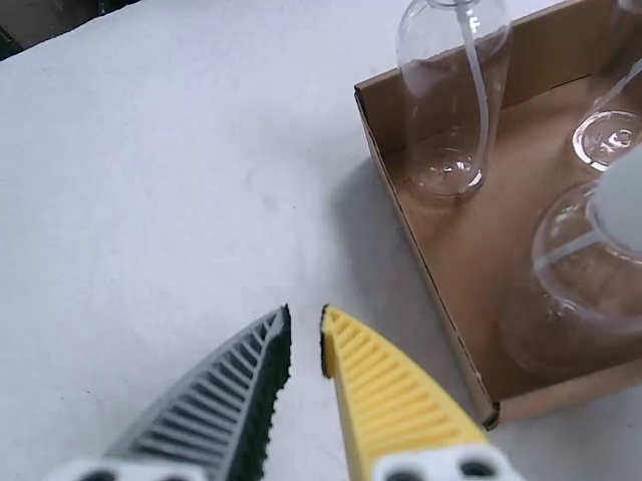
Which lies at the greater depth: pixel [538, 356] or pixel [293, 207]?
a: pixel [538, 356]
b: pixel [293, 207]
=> b
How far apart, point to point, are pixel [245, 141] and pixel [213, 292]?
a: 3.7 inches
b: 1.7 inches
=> a
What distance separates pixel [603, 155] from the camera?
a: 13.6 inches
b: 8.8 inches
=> b
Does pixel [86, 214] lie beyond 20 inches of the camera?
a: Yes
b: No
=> b
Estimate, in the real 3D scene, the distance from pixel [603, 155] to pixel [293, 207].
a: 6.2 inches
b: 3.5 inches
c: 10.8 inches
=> a
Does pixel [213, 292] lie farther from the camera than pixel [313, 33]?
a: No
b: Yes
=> a
